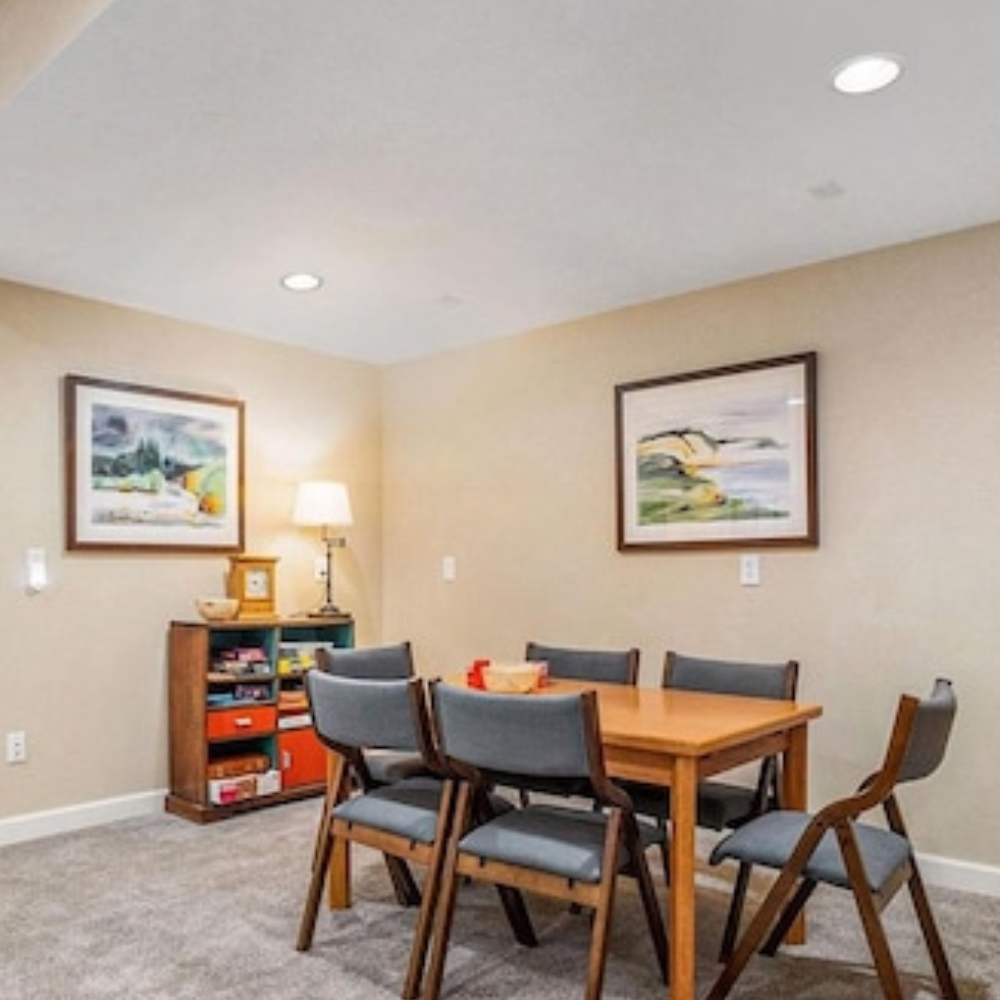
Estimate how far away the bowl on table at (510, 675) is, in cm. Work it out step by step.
Opposite edges: (483, 677), (545, 677)
Actual size ≈ 18.7 cm
Size in the image = 545 - 483 = 62 px
Focal length ≈ 910 px
Distance = focal length * actual size / size in the image = 910 * 18.7 / 62 = 274.5 cm
